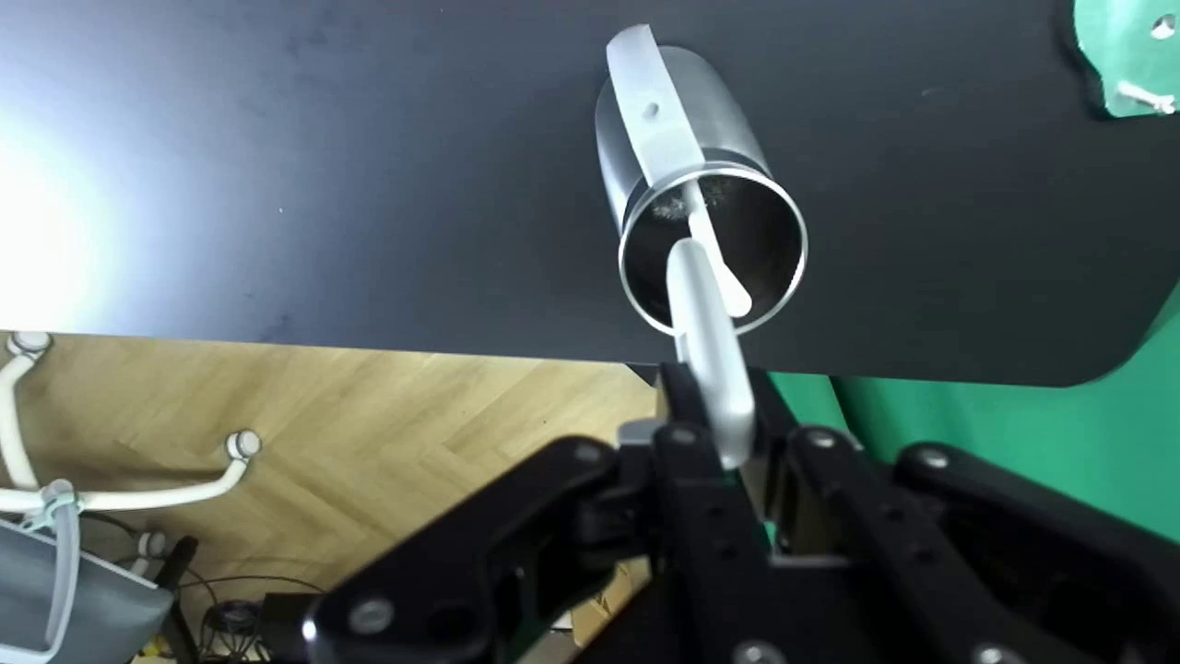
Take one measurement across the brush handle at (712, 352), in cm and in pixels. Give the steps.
True span ≈ 1.4 cm
Edges: (682, 361), (739, 345)
Span in pixels = √((739 - 682)² + (361 - 345)²) = 59 px
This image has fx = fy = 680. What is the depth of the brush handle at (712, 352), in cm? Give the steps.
Distance from the camera = focal length · true span / span in pixels = 680 · 1.4 / 59 = 16.1 cm
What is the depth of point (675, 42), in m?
0.468
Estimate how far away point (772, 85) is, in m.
0.485
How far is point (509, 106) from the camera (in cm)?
48.9
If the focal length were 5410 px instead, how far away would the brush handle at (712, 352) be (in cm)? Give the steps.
Distance from the camera = focal length · true span / span in pixels = 5410 · 1.4 / 59 = 128.4 cm
